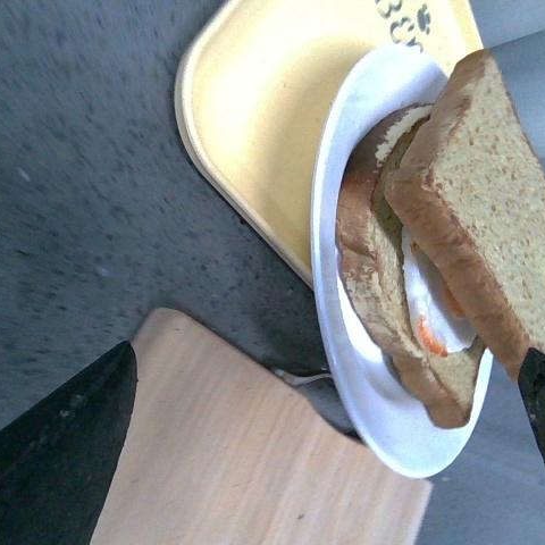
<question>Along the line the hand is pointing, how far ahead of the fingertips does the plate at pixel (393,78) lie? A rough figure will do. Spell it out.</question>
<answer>One hundred thirty-two millimetres</answer>
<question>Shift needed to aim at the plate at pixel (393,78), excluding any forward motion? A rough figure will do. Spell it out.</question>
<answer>Right by thirty-seven millimetres / up by forty-four millimetres</answer>
